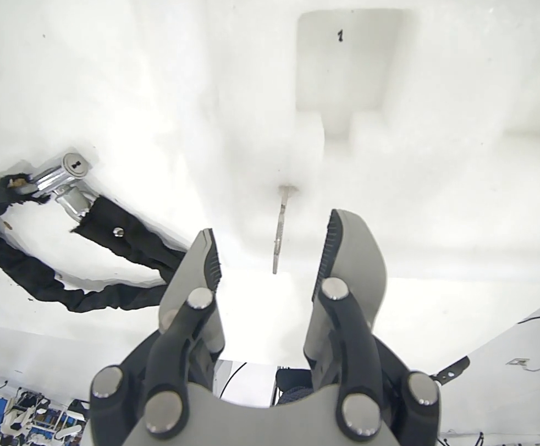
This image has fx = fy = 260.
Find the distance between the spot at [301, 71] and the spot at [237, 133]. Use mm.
46 millimeters

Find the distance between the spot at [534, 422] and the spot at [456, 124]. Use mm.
4665 millimeters

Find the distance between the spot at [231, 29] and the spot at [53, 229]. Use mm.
225 millimeters

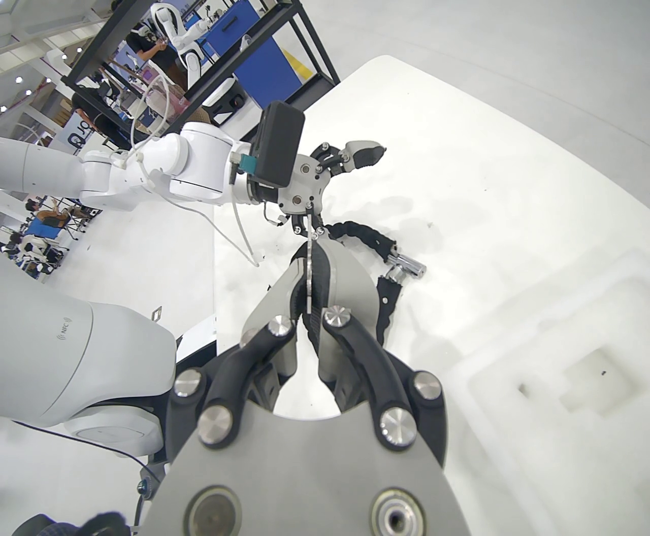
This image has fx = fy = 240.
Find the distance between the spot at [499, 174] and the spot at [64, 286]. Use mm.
5725 millimeters

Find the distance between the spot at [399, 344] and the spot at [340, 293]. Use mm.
209 millimeters

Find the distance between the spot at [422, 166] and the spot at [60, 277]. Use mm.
6336 millimeters

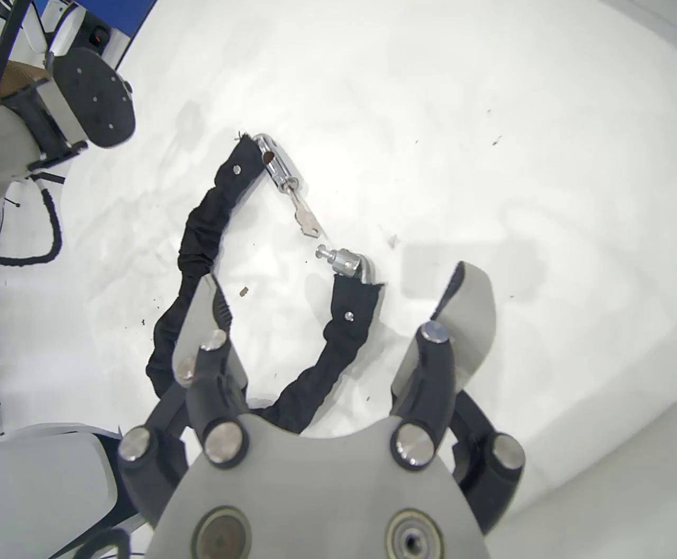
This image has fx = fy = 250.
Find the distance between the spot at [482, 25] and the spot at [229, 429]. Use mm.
233 millimeters

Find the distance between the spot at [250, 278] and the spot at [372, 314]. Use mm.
111 millimeters

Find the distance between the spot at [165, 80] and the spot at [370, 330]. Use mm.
387 millimeters

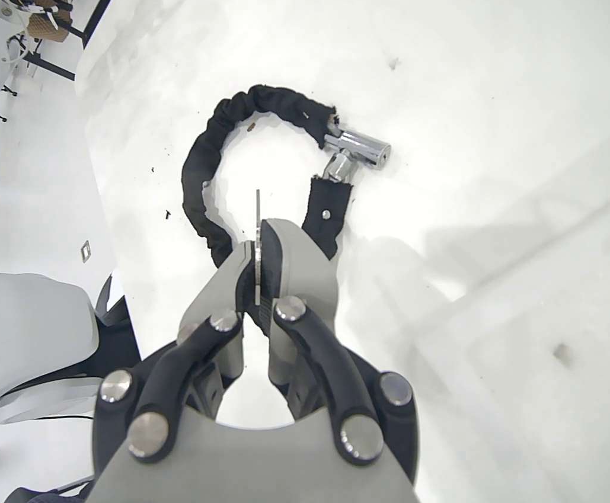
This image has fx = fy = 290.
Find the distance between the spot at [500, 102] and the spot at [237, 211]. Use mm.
218 millimeters

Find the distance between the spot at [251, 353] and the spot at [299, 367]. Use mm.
190 millimeters

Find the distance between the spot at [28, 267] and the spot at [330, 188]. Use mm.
3338 millimeters

